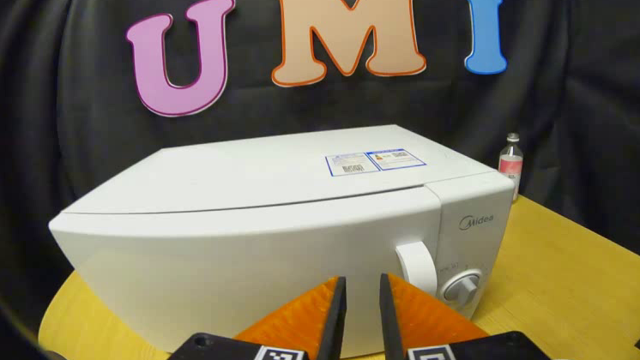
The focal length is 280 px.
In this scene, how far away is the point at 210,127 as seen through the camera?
1.807 feet

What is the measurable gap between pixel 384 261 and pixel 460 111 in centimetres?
56.9

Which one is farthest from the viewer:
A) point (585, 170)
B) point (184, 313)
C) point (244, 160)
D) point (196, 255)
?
point (585, 170)

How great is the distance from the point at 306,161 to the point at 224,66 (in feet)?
1.31

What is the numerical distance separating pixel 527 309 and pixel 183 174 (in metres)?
0.46

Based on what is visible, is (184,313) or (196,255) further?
(184,313)

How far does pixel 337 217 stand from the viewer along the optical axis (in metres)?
0.16

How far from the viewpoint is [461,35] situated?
50.2 cm

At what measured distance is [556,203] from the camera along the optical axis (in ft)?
2.31

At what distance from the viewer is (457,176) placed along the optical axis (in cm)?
18.4

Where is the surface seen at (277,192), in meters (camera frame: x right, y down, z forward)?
(-0.030, 0.010, 0.193)

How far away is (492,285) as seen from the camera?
1.053ft

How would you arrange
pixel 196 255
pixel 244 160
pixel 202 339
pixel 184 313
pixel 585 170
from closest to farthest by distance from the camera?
pixel 202 339
pixel 196 255
pixel 184 313
pixel 244 160
pixel 585 170

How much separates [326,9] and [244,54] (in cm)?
20.0

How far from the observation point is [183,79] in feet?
1.68

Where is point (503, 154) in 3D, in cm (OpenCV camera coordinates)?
(39.7, -5.6, 49.9)

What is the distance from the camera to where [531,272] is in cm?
31.9

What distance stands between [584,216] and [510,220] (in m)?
0.54

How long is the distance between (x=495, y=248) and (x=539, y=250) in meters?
0.31

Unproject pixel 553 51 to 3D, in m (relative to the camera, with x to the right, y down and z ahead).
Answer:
(0.698, -0.430, 0.510)

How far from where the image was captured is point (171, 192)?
204mm

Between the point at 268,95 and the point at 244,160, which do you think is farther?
the point at 268,95

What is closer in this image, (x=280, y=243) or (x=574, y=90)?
(x=280, y=243)
